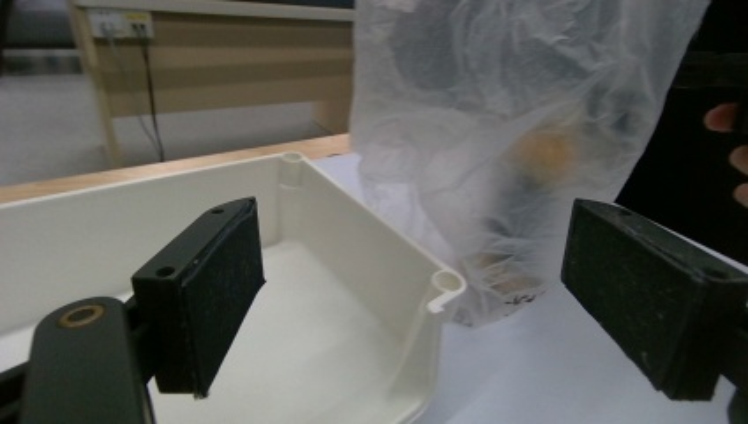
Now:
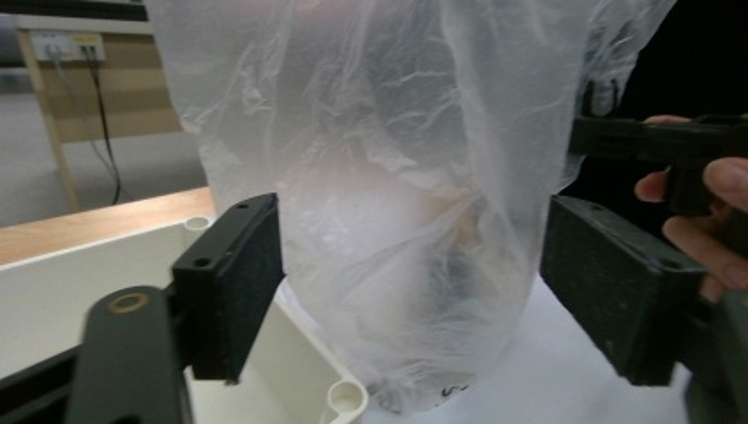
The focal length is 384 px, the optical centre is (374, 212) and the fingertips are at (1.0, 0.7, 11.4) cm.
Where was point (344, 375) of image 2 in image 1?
[443, 267]
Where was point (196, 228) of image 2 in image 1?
[293, 160]
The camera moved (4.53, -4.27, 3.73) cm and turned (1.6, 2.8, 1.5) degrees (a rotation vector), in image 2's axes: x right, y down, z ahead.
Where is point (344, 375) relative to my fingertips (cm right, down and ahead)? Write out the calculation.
Same point in image 1: (443, 267)
Lens distortion: small
Corrected for the turn = (443, 267) rotated by (-1.6, -2.8, -1.5) degrees = (426, 276)
Disparity in y = 276 - 375 = -99 px
Pixels from centre = 276 - 212 = 64 px
Depth = (focal length * move down - pixels from centre * move ahead) / disparity = (384 * (-4.27) - 64 * 3.73) / (-99) = (-1639.68 - 238.72) / (-99) = -1878.4 / (-99) = 19.0 cm
Right of the camera = (x - centre x) * depth / focal length = (344 - 374) * 19.0 / 384 = -1.5 cm
Down from the camera = (y - centre y) * depth / focal length = (375 - 212) * 19.0 / 384 = 8.1 cm
Offset = (right, down, depth) - fingertips = (-1.5, 8.1, 19.0) - (1.0, 0.7, 11.4) = (-2.5, 7.4, 7.6) cm
Between the fingers? no
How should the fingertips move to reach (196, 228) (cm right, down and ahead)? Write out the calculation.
Same point in image 1: (293, 160)
Lens distortion: small
Corrected for the turn = (293, 160) rotated by (-1.6, -2.8, -1.5) degrees = (272, 173)
Disparity in x = 272 - 196 = 76 px
Pixels from centre = 272 - 374 = -102 px
Depth = (focal length * move right - pixels from centre * move ahead) / disparity = (384 * 4.53 - (-102) * 3.73) / 76 = (1739.52 - (-380.46)) / 76 = 2119.98 / 76 = 27.9 cm
Right of the camera = (x - centre x) * depth / focal length = (196 - 374) * 27.9 / 384 = -12.9 cm
Down from the camera = (y - centre y) * depth / focal length = (228 - 212) * 27.9 / 384 = 1.2 cm
Offset = (right, down, depth) - fingertips = (-12.9, 1.2, 27.9) - (1.0, 0.7, 11.4) = (-13.9, 0.5, 16.5) cm
Between the fingers? no
